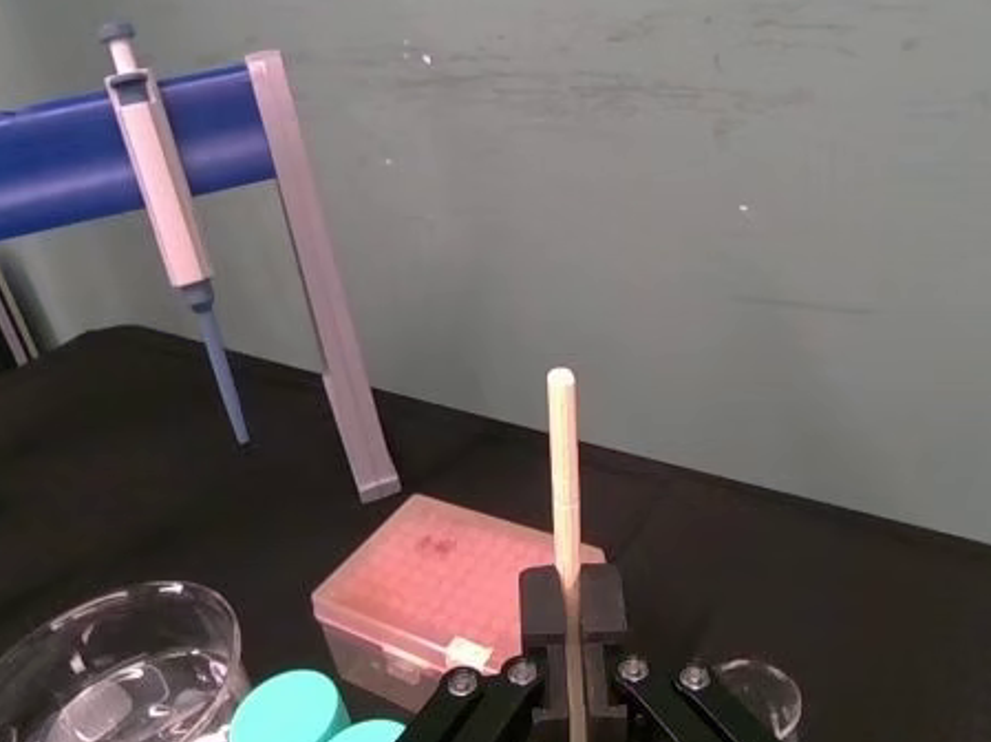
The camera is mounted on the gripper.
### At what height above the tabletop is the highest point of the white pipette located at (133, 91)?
11.0 inches

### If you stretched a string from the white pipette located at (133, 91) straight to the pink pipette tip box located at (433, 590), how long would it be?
12.0 inches

